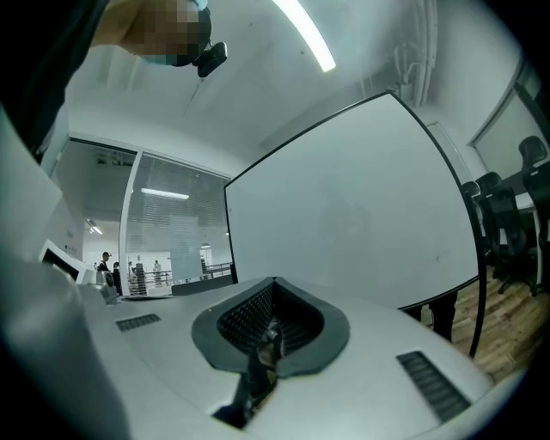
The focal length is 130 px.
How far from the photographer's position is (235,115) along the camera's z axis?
5.737ft

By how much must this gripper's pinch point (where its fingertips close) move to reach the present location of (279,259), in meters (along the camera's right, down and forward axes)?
(0.026, 0.133, 0.440)

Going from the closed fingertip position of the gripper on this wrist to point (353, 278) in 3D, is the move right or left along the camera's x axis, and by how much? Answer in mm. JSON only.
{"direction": "right", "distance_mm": 271}

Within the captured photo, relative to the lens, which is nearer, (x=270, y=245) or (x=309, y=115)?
(x=270, y=245)

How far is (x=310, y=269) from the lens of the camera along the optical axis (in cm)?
46.7

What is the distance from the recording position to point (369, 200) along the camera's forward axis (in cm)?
37.7

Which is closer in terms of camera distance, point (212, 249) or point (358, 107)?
point (358, 107)

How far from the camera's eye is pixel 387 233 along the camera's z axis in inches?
13.15

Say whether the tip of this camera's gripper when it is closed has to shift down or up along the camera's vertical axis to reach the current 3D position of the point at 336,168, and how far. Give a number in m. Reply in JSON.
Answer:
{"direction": "up", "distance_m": 0.240}

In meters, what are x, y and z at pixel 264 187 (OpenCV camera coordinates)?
(-0.056, -0.148, 0.644)

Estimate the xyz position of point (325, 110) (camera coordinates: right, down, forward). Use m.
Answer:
(0.869, -1.863, 1.807)

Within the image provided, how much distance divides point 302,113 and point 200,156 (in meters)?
1.93

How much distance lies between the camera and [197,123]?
5.096 ft

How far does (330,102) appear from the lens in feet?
5.74

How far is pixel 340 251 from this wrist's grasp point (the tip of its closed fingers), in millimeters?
391

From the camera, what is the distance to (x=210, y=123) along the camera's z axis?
1.70m

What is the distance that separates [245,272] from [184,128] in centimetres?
211.9

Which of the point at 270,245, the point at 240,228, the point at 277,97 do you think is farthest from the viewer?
the point at 277,97

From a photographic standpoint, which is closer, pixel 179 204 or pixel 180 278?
pixel 180 278

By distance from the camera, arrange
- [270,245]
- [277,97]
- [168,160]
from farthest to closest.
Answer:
[277,97]
[168,160]
[270,245]

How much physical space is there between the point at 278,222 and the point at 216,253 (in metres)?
1.40

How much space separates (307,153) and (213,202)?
1684mm

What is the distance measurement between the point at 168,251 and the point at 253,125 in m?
2.31

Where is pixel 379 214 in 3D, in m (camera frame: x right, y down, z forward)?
(0.335, -0.009, 0.354)

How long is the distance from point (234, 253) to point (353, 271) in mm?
611

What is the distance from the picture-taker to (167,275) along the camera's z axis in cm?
105.1

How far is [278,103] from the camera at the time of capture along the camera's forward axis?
5.657 ft
